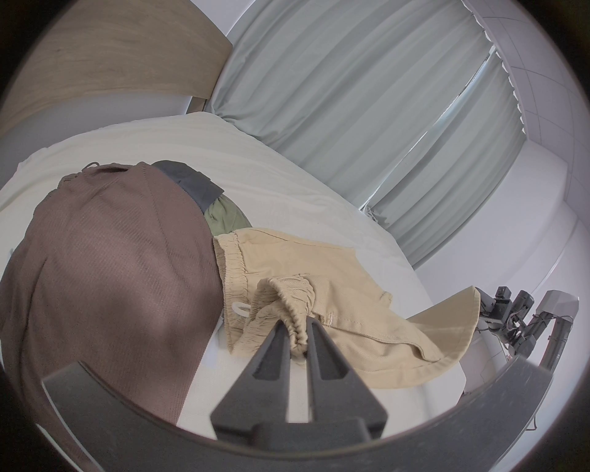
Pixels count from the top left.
How far from the camera would you say the surface at [310, 234] is? Tell me briefly. It's 45.6 cm away.
Okay, how far behind the surface at [252, 258] does the surface at [364, 268] sit? Tell me briefly. I'd say 29.5 cm.
What's the depth of the surface at [179, 355] in this frame? Tell me briefly. Approximately 10.9 cm.
Is the surface at [167, 145] or the surface at [433, 162] the nearer one? Tell me briefly. Pretty sure it's the surface at [167, 145].
Estimate depth: the surface at [413, 287]. Tell me briefly. It's 79.7 cm away.
Determine the distance from the surface at [310, 234] to the surface at [413, 287]. Tell me briefly. Estimated: 81.0 cm.
Q: distance between the surface at [364, 268] and the surface at [433, 162]? Tell me briefly. Roughly 127.9 cm.
